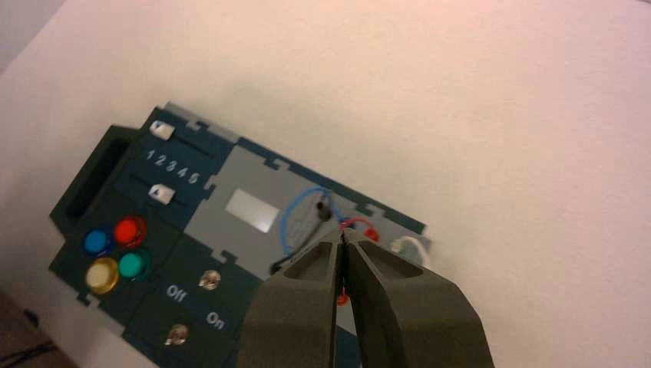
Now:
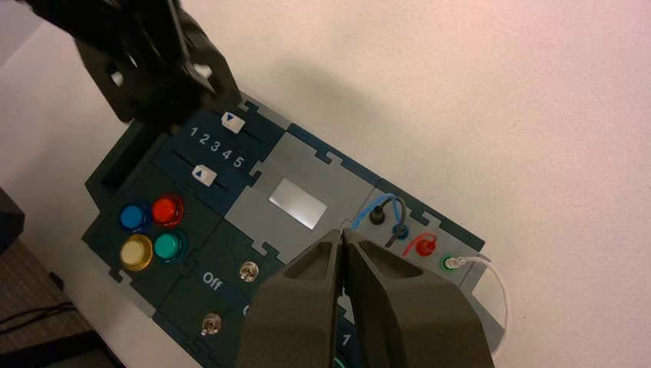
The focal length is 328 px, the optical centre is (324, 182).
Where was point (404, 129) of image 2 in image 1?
[354, 133]
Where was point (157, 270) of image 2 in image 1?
[123, 289]
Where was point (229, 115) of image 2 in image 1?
[182, 135]
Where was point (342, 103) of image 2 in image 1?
[294, 115]
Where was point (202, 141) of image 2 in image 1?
[158, 162]
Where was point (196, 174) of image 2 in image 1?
[153, 193]
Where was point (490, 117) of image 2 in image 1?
[431, 113]
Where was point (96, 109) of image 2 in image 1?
[62, 145]
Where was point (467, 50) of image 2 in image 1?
[404, 54]
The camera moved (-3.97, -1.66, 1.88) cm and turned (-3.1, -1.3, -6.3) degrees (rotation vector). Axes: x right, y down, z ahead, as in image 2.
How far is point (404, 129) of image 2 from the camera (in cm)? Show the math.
Match in image 1: (354, 133)
Lens distortion: small
Without the rotation = (354, 133) rotated by (3.1, 1.3, 6.3) degrees = (368, 119)
Disparity in x = 368 - 404 = -36 px
Pixels from centre = 368 - 324 = 44 px
Depth = (focal length * move right - pixels from centre * move ahead) / disparity = (328 * (-3.97) - 44 * 1.88) / (-36) = (-1302.16 - 82.72) / (-36) = -1384.88 / (-36) = 38.5 cm
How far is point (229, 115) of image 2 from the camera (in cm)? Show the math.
Match in image 1: (182, 135)
Lens distortion: small
Without the rotation = (182, 135) rotated by (3.1, 1.3, 6.3) degrees = (196, 102)
Disparity in x = 196 - 229 = -33 px
Pixels from centre = 196 - 324 = -128 px
Depth = (focal length * move right - pixels from centre * move ahead) / disparity = (328 * (-3.97) - (-128) * 1.88) / (-33) = (-1302.16 - (-240.64)) / (-33) = -1061.52 / (-33) = 32.2 cm
